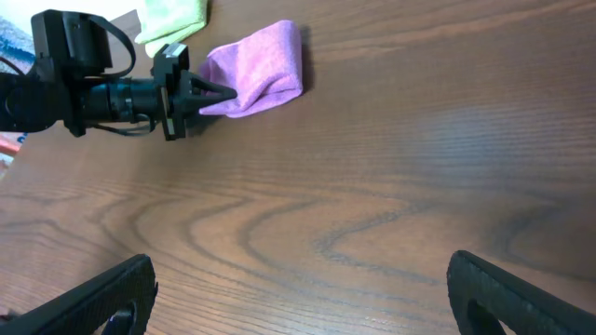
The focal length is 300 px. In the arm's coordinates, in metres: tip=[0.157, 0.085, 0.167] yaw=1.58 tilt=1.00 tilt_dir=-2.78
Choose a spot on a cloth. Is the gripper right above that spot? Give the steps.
Cloth: pixel (253, 65)
Spot straight below the gripper: (403, 306)
Offset right in the image ≈ -0.134 m
Offset up in the image ≈ 0.277 m
Image right, in the arm's axes = (cos(yaw), sin(yaw)) = (cos(1.58), sin(1.58)) = (-0.009, 1.000)
Image up, in the arm's axes = (-sin(yaw), cos(yaw)) = (-1.000, -0.009)
Move = offset right · image right + offset up · image up = -0.134 · (-0.009, 1.000) + 0.277 · (-1.000, -0.009) = (-0.276, -0.136) m
New position = tip + move = (0.157, 0.085) + (-0.276, -0.136) = (-0.119, -0.051) m
Distance to move = √((-0.276)² + (-0.136)²) = 0.308 m
Lined up (within 0.02 m)? 0.308 ≥ 0.02, so no
